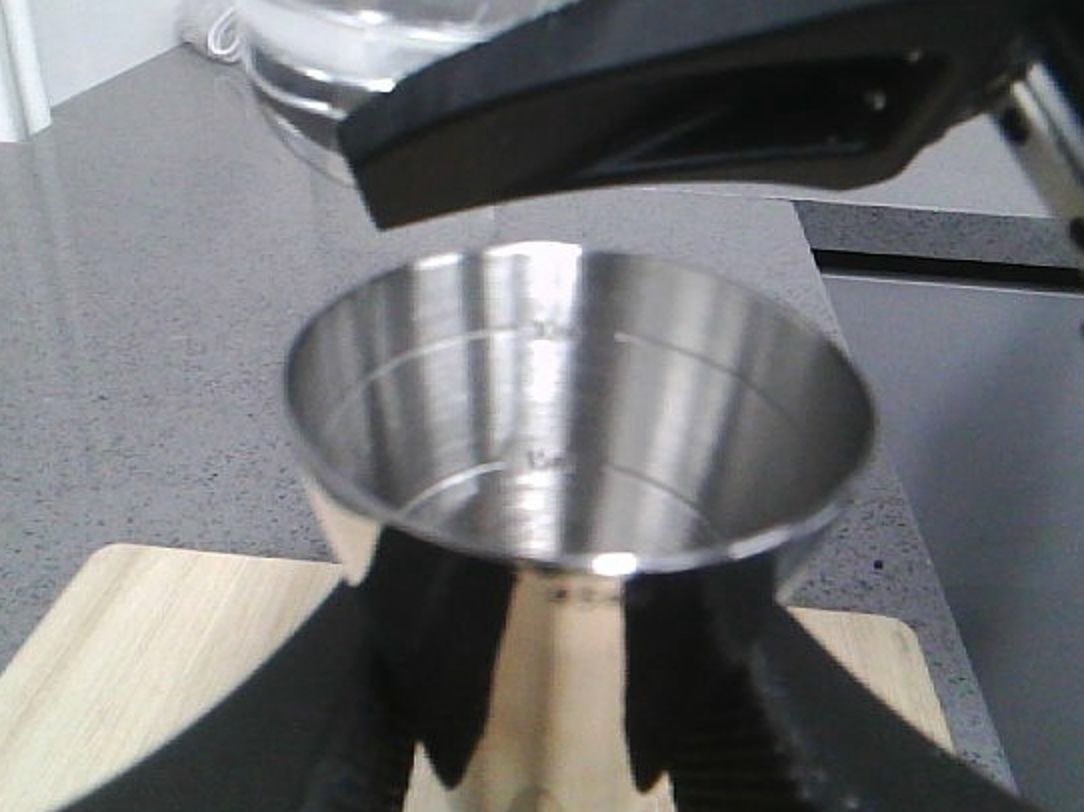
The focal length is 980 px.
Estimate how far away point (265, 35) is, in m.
0.128
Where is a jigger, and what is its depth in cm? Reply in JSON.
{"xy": [579, 455], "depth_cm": 13.1}
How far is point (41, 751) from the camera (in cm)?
26.0
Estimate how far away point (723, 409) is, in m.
0.119
